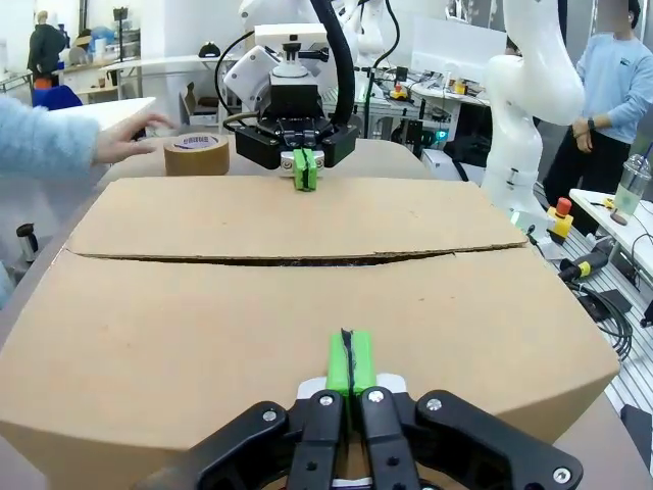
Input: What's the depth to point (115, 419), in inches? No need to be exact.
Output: That's 5 in.
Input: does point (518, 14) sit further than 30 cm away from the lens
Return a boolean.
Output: true
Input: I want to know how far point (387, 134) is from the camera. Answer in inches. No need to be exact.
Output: 87 in, roughly.
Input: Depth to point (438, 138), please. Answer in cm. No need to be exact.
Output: Roughly 221 cm.
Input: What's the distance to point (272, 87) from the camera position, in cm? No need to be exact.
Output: Close to 34 cm.
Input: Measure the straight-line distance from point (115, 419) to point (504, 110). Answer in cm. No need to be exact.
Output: 74 cm or so.
